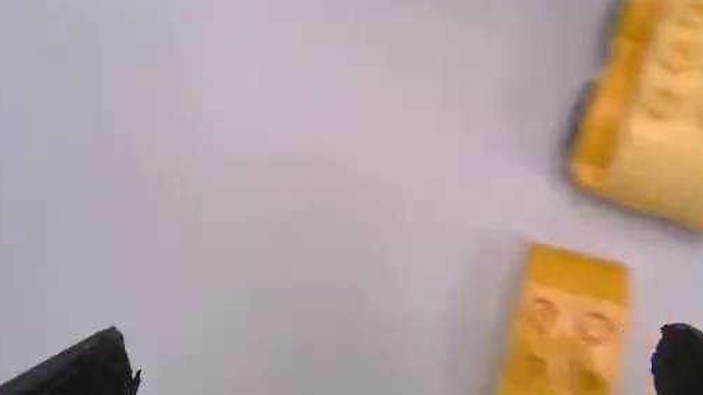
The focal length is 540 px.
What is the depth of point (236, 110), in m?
0.230
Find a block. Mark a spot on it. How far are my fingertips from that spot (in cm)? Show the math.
Where the fingertips would meet: pixel (394, 356), depth ≈ 9.5 cm
Block: pixel (560, 370), depth ≈ 15.6 cm
Ahead = object depth - fingertip depth = 15.6 - 9.5 = 6.1 cm
Right of the fingertips ≈ 4.9 cm
Down from the fingertips ≈ 2.7 cm
Total distance = √(ahead² + right² + down²) = √(6.1² + 4.9² + 2.7²) = 8.3 cm
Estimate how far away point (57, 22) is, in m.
0.266
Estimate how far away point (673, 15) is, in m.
0.167
